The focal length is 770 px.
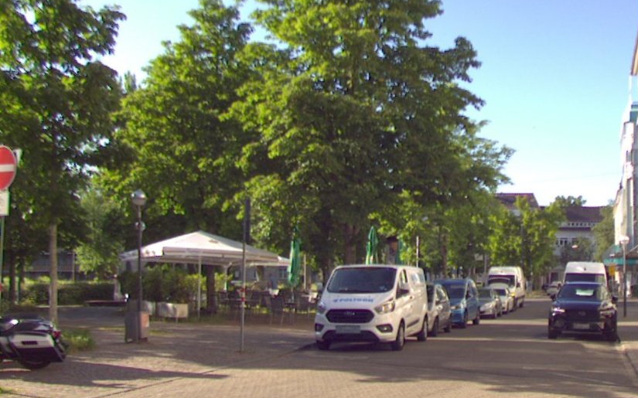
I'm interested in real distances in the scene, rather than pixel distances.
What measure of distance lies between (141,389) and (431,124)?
1711cm

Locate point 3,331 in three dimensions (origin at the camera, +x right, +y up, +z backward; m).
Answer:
(-4.93, -2.06, -12.59)

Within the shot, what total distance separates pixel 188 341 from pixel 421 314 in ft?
19.8

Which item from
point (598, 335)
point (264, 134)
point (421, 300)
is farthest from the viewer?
point (264, 134)

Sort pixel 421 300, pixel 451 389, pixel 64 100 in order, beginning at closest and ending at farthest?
pixel 451 389, pixel 64 100, pixel 421 300

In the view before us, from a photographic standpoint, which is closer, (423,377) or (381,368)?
(423,377)

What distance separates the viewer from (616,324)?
66.3 ft

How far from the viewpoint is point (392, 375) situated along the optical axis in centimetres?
1162

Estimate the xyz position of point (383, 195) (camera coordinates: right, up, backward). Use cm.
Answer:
(237, 9, -2784)

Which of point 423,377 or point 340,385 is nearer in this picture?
point 340,385

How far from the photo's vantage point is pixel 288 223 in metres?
26.2

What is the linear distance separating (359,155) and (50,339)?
13.7 meters

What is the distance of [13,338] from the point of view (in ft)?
41.2

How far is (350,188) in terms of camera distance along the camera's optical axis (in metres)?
24.2

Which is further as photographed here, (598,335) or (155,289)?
(155,289)

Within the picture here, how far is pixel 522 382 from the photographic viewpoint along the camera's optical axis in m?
10.7

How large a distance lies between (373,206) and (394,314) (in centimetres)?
760

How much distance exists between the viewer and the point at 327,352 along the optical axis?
1563 cm

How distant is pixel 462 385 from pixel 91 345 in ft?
26.9

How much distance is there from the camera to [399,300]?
55.8 feet

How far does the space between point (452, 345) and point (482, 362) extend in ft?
12.3

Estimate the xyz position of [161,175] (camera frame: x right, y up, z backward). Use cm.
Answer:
(-556, 77, -2862)

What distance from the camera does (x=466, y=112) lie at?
91.1 ft
